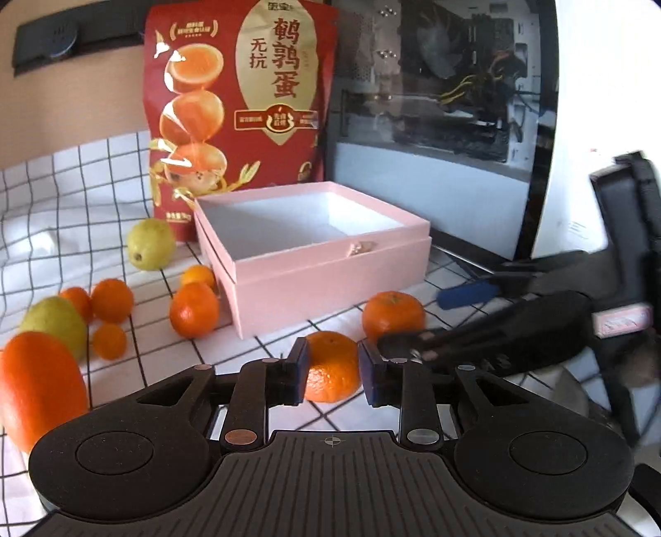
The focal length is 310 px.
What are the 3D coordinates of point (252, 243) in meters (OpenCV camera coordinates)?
(-0.104, -0.039, 0.396)

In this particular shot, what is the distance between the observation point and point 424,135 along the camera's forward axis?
401 millimetres

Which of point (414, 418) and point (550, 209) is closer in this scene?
point (414, 418)

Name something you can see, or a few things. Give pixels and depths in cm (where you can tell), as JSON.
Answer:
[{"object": "open pink box", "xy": [331, 264], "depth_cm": 24.5}, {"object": "red snack bag", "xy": [240, 103], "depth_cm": 33.9}, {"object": "glass-sided computer case", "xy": [434, 103]}]

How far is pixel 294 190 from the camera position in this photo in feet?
1.355

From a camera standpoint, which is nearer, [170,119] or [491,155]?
[170,119]

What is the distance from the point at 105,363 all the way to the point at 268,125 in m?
0.332

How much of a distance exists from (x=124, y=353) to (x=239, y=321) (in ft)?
0.345

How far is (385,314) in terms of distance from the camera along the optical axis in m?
0.210

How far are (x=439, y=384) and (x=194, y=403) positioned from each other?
0.071 metres

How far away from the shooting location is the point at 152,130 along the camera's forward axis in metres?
0.329

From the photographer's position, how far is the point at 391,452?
56 mm

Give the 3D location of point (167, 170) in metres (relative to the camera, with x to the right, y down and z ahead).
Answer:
(-0.217, -0.135, 0.353)

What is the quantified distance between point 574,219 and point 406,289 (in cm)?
30.6

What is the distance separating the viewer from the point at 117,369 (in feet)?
0.615

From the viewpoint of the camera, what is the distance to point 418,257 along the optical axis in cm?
30.1

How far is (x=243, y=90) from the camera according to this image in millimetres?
333

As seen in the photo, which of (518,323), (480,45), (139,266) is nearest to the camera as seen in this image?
(518,323)
